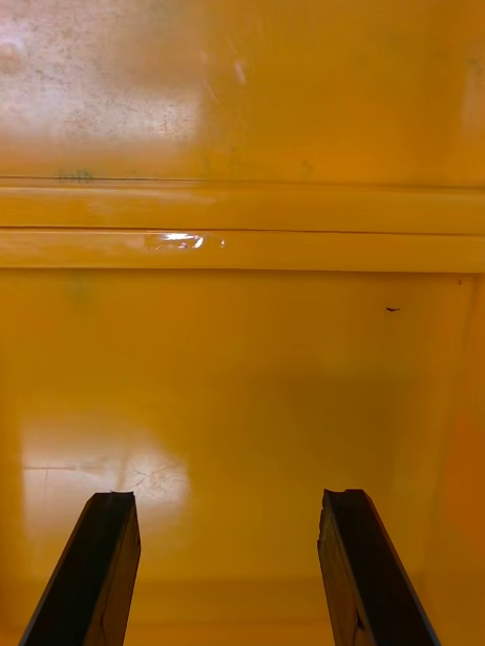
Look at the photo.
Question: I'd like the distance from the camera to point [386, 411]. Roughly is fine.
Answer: about 10 inches

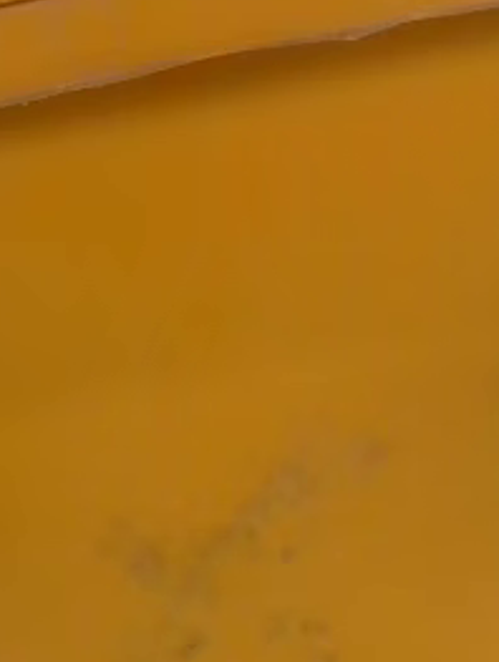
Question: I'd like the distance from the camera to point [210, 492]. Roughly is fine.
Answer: about 10 inches

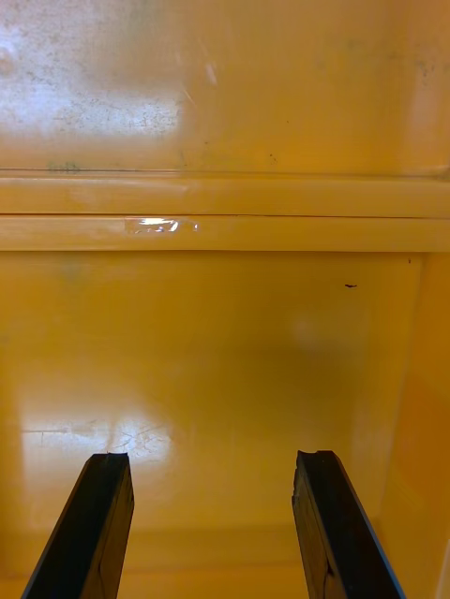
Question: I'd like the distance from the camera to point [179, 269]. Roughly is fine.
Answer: about 9 inches

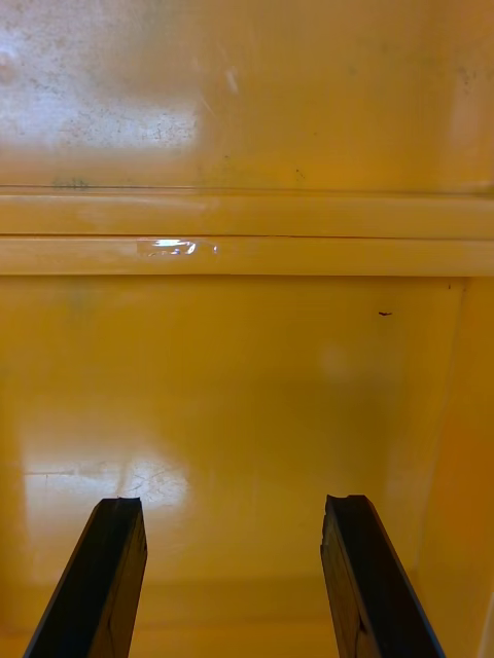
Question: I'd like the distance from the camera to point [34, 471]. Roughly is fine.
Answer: about 10 inches

